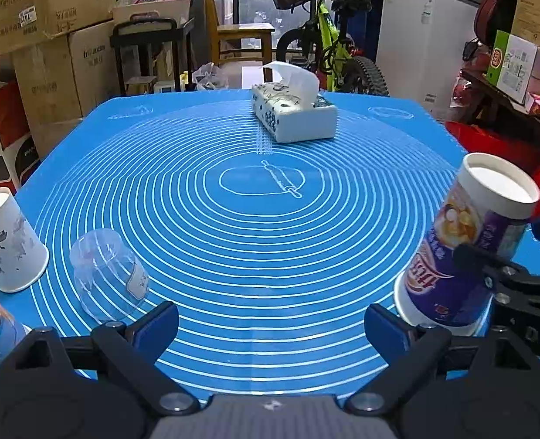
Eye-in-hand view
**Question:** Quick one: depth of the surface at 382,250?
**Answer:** Approximately 28.4 cm.

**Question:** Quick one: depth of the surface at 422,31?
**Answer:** Approximately 114.1 cm.

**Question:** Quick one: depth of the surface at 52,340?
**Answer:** Approximately 7.4 cm.

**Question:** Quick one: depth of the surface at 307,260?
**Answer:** Approximately 27.4 cm.

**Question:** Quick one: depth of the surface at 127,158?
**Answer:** Approximately 40.7 cm.

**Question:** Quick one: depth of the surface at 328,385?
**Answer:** Approximately 18.8 cm.

